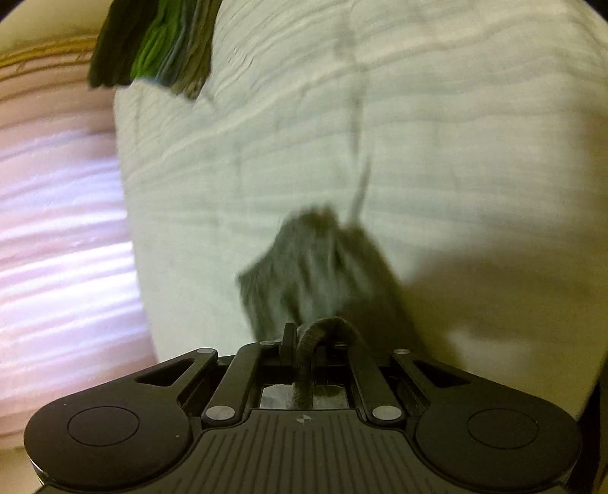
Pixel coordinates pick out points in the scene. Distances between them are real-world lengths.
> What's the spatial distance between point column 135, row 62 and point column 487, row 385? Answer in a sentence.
Point column 135, row 62 and point column 487, row 385 sit about 0.465 m from each other.
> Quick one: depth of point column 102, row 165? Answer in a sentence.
Along the camera's viewing axis, point column 102, row 165 is 1.325 m out.
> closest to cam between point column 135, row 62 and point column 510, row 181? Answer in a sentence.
Between point column 135, row 62 and point column 510, row 181, the one that comes first in depth is point column 510, row 181.
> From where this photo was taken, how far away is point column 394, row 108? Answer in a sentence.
The camera is separated from point column 394, row 108 by 0.135 m.
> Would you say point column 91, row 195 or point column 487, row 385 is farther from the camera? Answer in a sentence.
Depth comparison of point column 91, row 195 and point column 487, row 385: the farther is point column 91, row 195.
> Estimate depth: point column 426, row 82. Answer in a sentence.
By my estimate, point column 426, row 82 is 0.115 m from the camera.
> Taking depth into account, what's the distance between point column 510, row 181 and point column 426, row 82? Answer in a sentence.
As the crow flies, point column 510, row 181 to point column 426, row 82 is 0.066 m.
